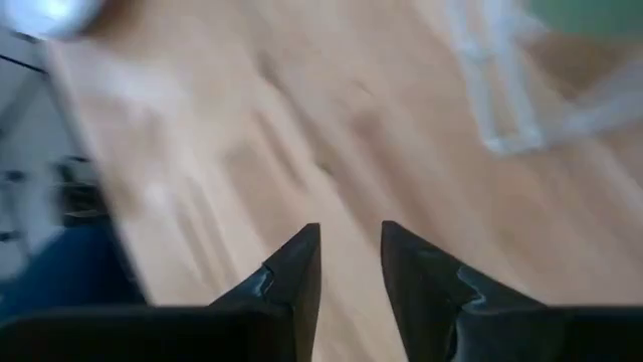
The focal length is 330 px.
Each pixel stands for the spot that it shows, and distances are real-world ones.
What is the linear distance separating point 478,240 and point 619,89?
0.127 m

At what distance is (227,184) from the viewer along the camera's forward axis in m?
0.342

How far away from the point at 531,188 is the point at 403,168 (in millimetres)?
89

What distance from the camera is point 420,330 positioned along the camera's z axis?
0.073 meters

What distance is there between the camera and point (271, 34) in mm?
309

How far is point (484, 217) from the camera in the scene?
23.6cm

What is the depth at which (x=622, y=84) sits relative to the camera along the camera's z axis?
0.650 ft

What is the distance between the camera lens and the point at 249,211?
0.331 meters

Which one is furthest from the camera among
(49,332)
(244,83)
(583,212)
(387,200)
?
(244,83)

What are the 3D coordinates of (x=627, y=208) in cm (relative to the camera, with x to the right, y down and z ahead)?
(19.1, 1.7, 20.0)

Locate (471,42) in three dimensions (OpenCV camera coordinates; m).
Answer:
(0.109, -0.100, 0.233)

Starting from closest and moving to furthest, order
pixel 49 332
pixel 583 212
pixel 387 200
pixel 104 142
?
1. pixel 49 332
2. pixel 583 212
3. pixel 387 200
4. pixel 104 142

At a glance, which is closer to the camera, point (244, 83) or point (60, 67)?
point (244, 83)

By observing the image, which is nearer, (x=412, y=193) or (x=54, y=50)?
(x=412, y=193)

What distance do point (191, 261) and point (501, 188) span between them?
0.322 metres

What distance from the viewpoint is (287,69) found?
0.993ft

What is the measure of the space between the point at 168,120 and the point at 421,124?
0.935ft

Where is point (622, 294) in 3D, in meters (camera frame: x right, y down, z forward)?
(0.191, 0.071, 0.204)

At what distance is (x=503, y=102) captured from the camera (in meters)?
0.227

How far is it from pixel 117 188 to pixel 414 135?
0.380 metres

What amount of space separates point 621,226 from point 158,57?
453 millimetres

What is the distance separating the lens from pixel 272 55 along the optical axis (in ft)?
1.015
